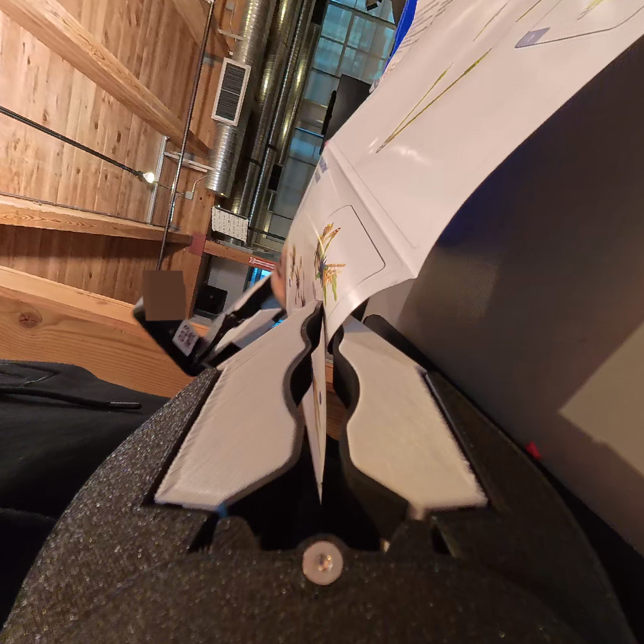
[request] Estimate how far from the lens the surface at column 600, row 244 is.
[a] 267 mm [b] 147 mm
[reply] b
[request] depth from camera for the surface at column 67, row 206
[a] 7216 mm [b] 3292 mm
[reply] b
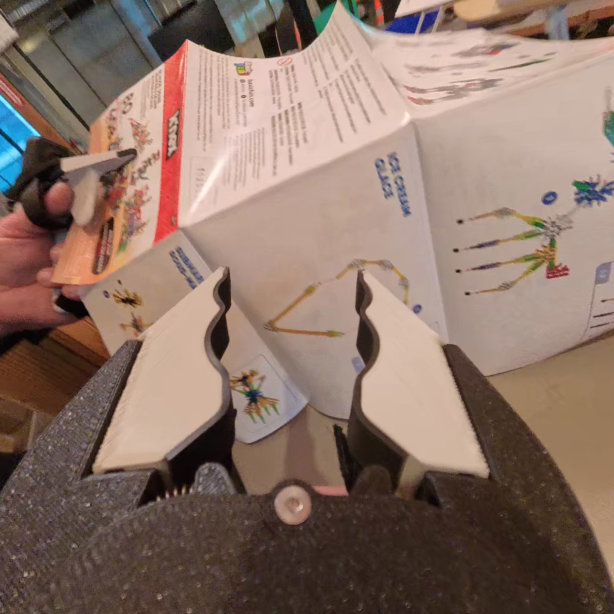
[request] Estimate how far from the lens the surface at column 236, row 398 is.
[a] 124 mm [b] 180 mm [c] 261 mm [d] 379 mm
[reply] c
[request] depth from camera for the surface at column 29, row 355
[a] 601 mm [b] 278 mm
[reply] a
